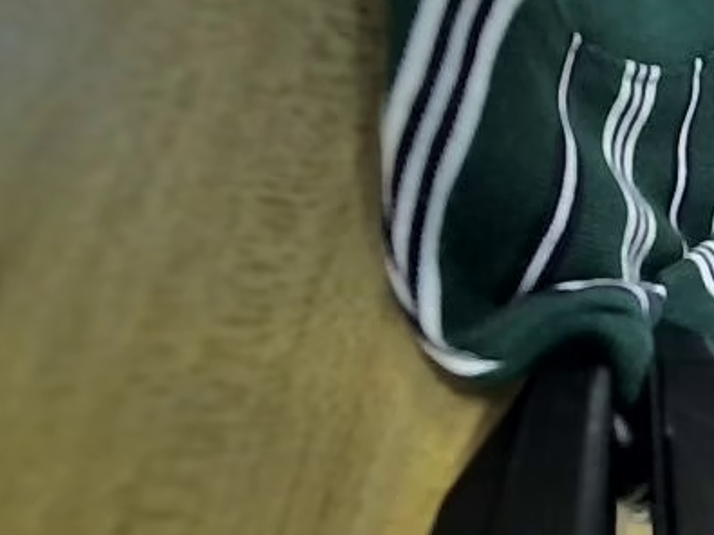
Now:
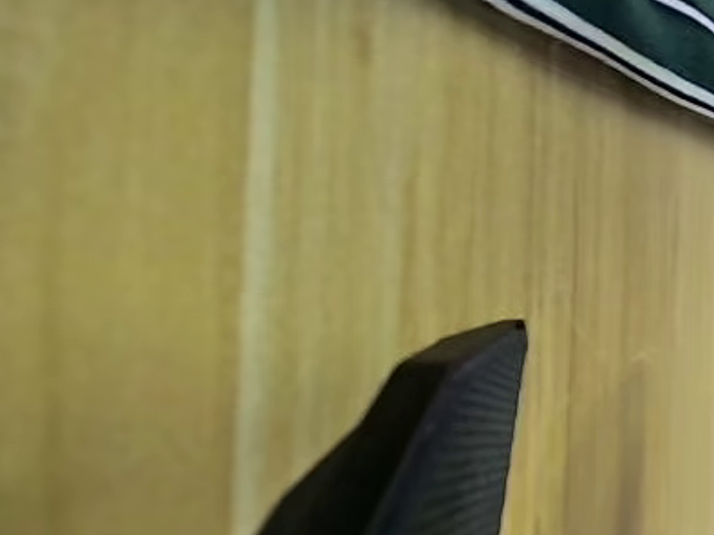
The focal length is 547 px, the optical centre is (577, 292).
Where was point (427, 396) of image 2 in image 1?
on the gripper
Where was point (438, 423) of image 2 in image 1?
on the gripper
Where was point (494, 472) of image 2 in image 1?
on the gripper
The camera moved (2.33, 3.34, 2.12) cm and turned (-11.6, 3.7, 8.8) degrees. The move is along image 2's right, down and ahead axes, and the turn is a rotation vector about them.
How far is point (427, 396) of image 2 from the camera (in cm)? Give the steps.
Match in image 1: it moves with the camera, so can't triangulate
Estimated depth ≈ 6.8 cm
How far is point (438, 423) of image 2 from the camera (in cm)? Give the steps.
Match in image 1: it moves with the camera, so can't triangulate
Estimated depth ≈ 6.5 cm
